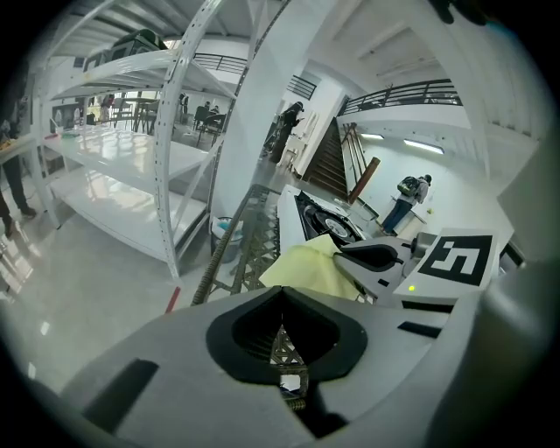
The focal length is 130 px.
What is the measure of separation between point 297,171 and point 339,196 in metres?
1.18

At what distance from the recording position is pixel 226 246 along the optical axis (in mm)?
251

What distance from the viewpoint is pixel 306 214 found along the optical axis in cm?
31.3

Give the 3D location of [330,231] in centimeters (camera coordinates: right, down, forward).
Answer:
(11.6, 2.5, 29.0)

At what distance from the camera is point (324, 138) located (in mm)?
2309

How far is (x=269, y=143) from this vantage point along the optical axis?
3157 mm

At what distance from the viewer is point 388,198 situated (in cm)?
300.1

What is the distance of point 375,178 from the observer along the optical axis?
3.44m

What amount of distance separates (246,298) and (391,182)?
14.426 feet

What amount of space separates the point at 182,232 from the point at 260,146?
2.540 ft

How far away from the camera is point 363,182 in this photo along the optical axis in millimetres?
2777

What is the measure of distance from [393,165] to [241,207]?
4.49m

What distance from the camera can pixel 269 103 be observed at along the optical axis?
1.985 feet

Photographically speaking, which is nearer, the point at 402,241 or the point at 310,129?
the point at 402,241

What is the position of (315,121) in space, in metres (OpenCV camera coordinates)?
(0.835, -2.317, 2.593)

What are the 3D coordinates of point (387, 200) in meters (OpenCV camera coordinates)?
(2.949, -0.542, 3.015)

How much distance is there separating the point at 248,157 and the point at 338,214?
25.06 inches

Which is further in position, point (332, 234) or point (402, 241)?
point (332, 234)

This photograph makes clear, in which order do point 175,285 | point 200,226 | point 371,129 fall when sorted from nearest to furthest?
point 175,285
point 200,226
point 371,129

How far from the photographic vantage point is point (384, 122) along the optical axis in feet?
8.12

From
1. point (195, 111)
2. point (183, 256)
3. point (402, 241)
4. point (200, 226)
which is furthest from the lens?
point (195, 111)

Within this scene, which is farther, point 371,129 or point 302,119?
point 371,129

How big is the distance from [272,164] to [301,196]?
2877 millimetres
